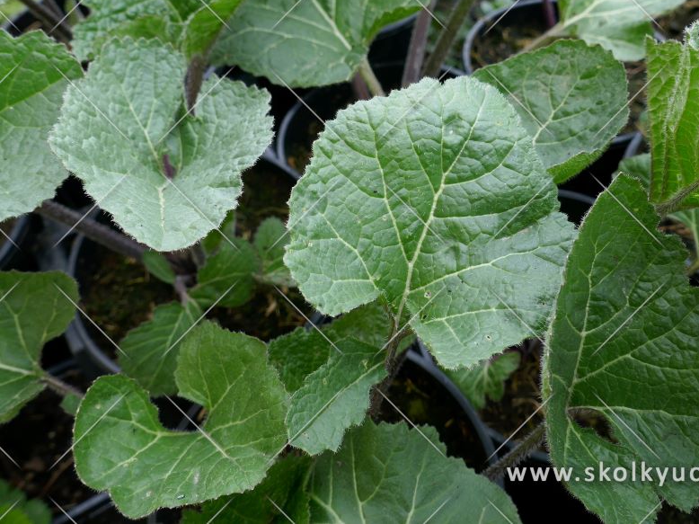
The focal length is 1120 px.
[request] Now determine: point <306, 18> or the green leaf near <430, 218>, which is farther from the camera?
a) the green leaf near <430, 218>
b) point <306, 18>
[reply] b
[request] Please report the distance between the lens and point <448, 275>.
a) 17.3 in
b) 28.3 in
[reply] a
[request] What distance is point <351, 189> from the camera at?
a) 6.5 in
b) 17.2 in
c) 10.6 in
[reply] b
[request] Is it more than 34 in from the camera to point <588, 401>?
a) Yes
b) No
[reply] b
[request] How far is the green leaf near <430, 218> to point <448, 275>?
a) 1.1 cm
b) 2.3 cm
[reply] b
